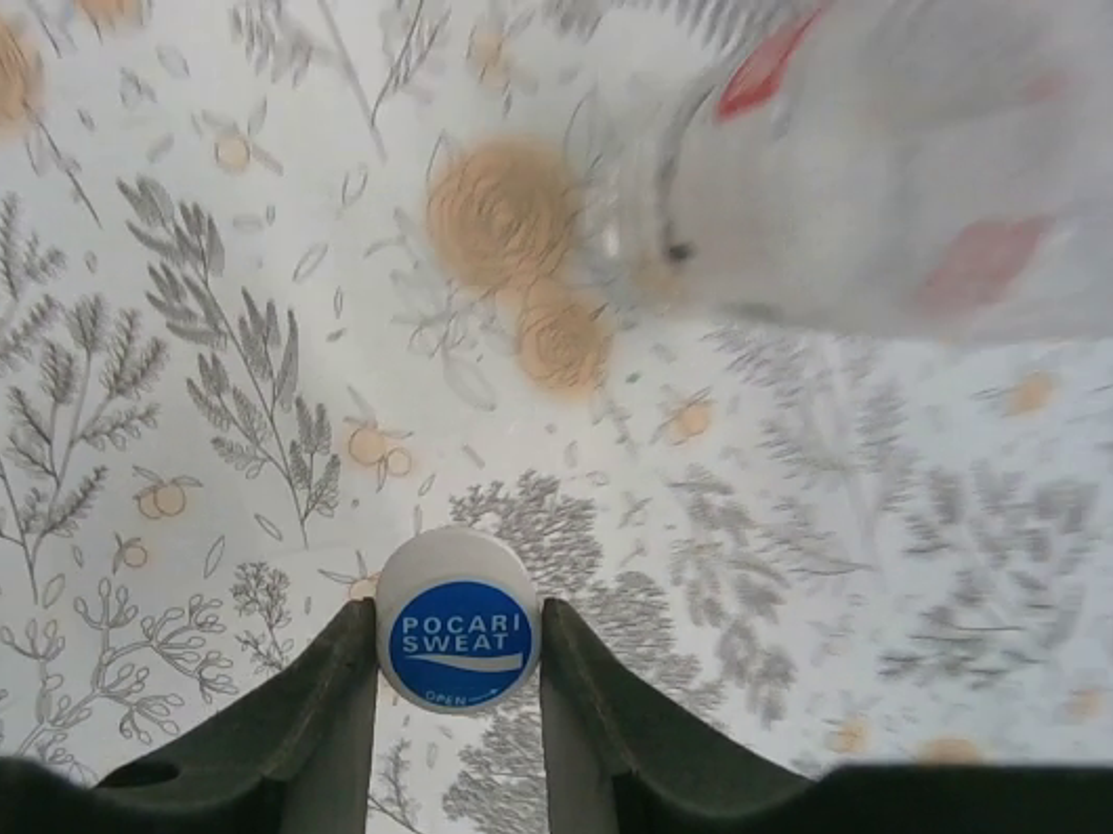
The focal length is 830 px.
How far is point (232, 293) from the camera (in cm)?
23.2
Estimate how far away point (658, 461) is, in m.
0.271
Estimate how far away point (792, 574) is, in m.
0.291
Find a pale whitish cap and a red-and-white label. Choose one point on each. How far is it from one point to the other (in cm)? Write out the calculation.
Pale whitish cap: pixel (456, 599), depth ≈ 13.6 cm
Red-and-white label: pixel (754, 82), depth ≈ 15.4 cm
Difference across the image ≈ 11.0 cm
Depth difference = 15.4 - 13.6 = 1.8 cm
Straight-line distance = √(difference across the image² + depth difference²) = √(11.0² + 1.8²) = 11.1 cm
